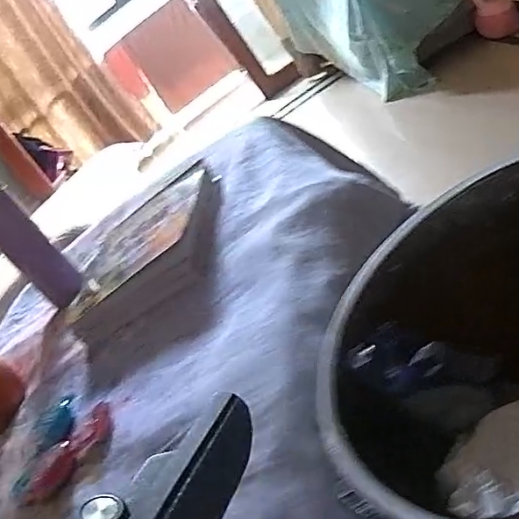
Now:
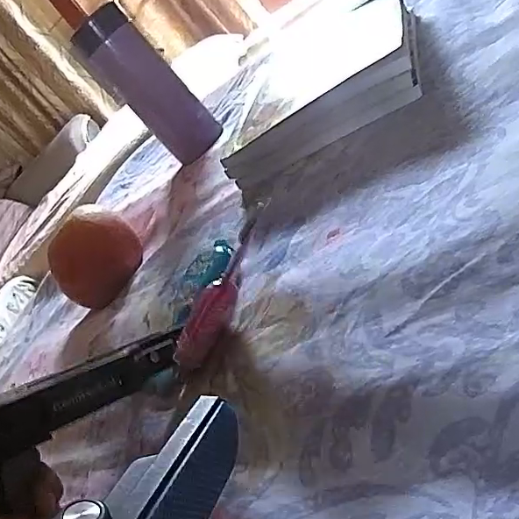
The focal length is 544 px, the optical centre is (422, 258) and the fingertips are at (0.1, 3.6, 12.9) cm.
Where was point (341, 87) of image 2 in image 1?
[141, 273]
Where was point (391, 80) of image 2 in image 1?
[176, 266]
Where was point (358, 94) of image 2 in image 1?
[155, 277]
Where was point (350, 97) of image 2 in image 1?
[150, 279]
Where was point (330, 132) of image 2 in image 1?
[138, 306]
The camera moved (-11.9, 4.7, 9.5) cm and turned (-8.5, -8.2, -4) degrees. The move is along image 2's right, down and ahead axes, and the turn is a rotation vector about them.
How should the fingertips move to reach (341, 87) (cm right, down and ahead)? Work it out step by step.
In image 1: (141, 273)
Lens distortion: too large to triangulate
Estimated depth ≈ 34.0 cm
Right of the camera ≈ -5.3 cm
Down from the camera ≈ -11.1 cm
Offset = (right, down, depth) - fingertips = (-5.3, -11.1, 34.0) - (0.1, 3.6, 12.9) = (-5.4, -14.7, 21.1) cm
Between the fingers? no
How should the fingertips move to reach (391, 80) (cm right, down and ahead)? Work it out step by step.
In image 1: (176, 266)
Lens distortion: too large to triangulate
Estimated depth ≈ 33.4 cm
Right of the camera ≈ -2.0 cm
Down from the camera ≈ -11.4 cm
Offset = (right, down, depth) - fingertips = (-2.0, -11.4, 33.4) - (0.1, 3.6, 12.9) = (-2.1, -15.0, 20.5) cm
Between the fingers? no
